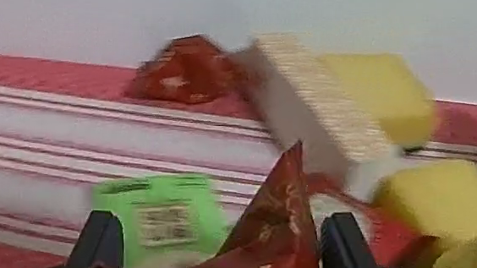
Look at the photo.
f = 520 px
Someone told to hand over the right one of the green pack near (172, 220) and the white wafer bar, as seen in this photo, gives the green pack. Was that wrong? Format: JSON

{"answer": "yes"}

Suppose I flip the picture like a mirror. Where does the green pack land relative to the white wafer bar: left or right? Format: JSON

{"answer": "right"}

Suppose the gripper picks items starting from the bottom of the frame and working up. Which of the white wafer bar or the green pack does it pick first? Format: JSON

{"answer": "the green pack"}

